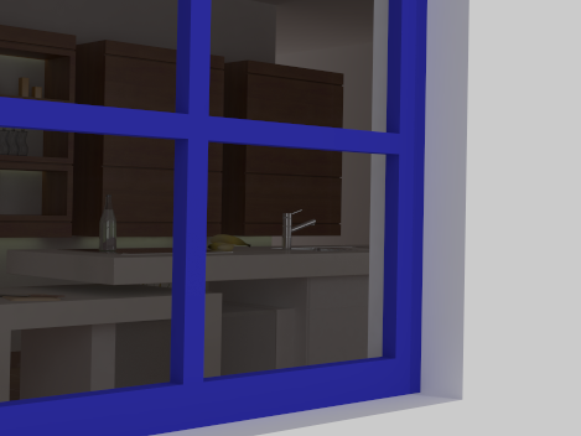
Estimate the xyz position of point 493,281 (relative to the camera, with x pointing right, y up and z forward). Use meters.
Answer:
(0.31, -0.10, 1.66)

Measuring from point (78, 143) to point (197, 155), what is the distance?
576 centimetres

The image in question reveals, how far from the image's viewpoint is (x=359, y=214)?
9886 millimetres

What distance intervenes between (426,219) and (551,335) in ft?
0.98

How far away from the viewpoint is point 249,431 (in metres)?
1.38

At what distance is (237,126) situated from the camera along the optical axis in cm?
144

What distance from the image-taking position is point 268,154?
7642 millimetres

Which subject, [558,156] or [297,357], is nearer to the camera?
[558,156]

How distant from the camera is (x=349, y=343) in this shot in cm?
496

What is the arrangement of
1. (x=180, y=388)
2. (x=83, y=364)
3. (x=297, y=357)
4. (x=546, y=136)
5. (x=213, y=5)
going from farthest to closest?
1. (x=213, y=5)
2. (x=297, y=357)
3. (x=83, y=364)
4. (x=546, y=136)
5. (x=180, y=388)

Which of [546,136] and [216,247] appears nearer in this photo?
[546,136]

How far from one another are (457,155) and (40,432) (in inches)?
28.4

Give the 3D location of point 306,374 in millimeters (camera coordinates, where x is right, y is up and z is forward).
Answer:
(23, -216, 1525)

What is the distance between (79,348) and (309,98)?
3.96 m

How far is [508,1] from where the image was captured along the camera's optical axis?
1673 millimetres

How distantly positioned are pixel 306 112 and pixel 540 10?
616 cm

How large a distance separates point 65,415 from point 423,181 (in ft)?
2.18

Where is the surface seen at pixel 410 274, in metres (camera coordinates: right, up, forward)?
(0.18, -0.09, 1.66)

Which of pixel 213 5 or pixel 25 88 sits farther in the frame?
pixel 213 5

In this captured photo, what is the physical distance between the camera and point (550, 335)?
1.76m

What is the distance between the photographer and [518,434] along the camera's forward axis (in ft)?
5.60

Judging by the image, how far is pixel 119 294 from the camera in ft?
14.4

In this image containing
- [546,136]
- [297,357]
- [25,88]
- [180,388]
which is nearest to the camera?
[180,388]
